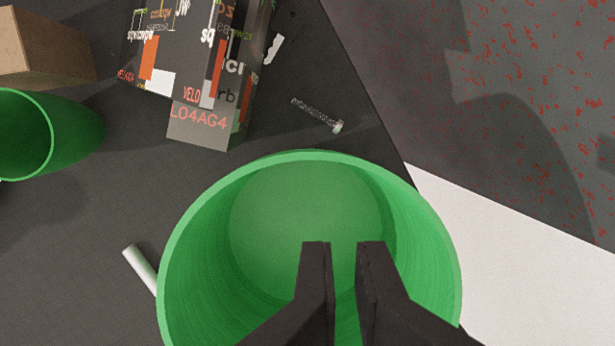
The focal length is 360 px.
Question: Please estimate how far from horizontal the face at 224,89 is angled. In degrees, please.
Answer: 0 deg.

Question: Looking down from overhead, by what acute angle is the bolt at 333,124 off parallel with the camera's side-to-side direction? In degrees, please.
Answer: 30 deg.

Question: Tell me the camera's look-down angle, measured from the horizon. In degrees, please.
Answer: 81 deg.

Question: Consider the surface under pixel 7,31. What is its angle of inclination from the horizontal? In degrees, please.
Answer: 0 deg.

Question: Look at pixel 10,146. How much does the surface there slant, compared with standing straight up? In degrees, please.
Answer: 4 deg.

